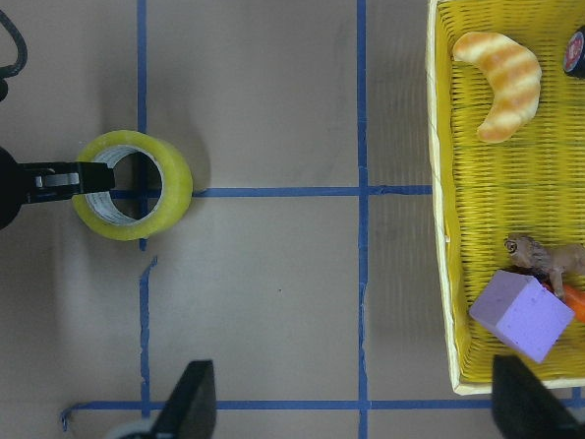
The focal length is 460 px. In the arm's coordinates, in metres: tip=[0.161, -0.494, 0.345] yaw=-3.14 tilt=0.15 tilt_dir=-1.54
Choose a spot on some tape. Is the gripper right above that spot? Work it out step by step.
Tape: pixel (96, 210)
Spot straight below the gripper: (332, 270)
Offset right in the image ≈ -0.235 m
Offset up in the image ≈ 0.069 m
Image right, in the arm's axes = (cos(yaw), sin(yaw)) = (cos(-3.14), sin(-3.14)) = (-1.000, -0.002)
Image up, in the arm's axes = (-sin(yaw), cos(yaw)) = (0.002, -1.000)
Move = offset right * image right + offset up * image up = -0.235 * (-1.000, -0.002) + 0.069 * (0.002, -1.000) = (0.235, -0.069) m
New position = tip + move = (0.161, -0.494) + (0.235, -0.069) = (0.396, -0.563) m
Length of the move = sqrt(0.235^2 + (-0.069)^2) = 0.245 m
Lined up (within 0.02 m)? 0.245 >= 0.02, so no
